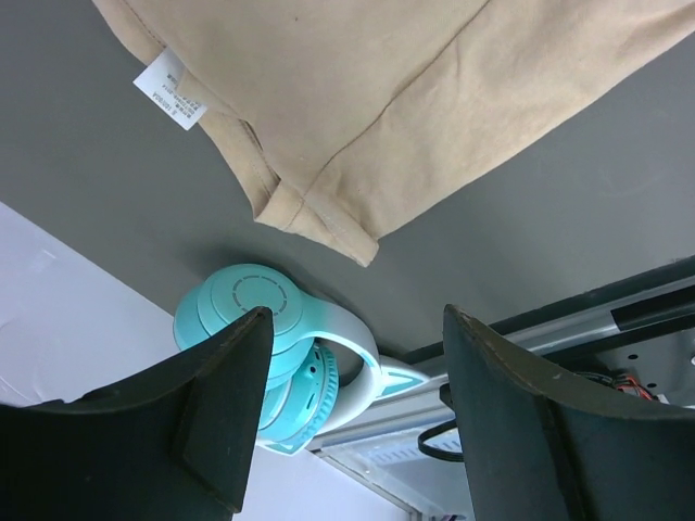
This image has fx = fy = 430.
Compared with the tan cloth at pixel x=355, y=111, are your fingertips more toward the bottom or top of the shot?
The fingertips are closer to the bottom edge than the tan cloth at pixel x=355, y=111.
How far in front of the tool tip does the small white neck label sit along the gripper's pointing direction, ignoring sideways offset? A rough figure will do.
The axial distance from the jaws to the small white neck label is 4 inches.
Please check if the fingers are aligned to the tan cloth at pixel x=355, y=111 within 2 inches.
Yes.
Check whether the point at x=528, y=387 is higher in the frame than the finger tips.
No.
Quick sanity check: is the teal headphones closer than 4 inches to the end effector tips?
No.
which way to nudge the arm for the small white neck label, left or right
To center on the small white neck label, the arm must translate left.
